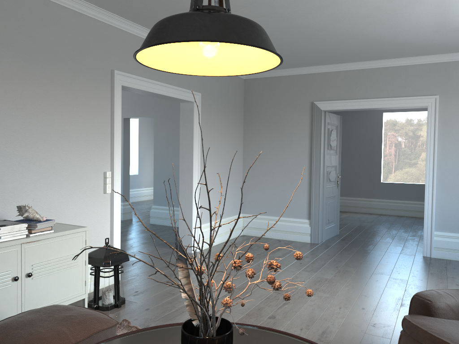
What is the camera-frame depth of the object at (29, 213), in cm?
293.4
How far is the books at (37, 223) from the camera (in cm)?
294.0
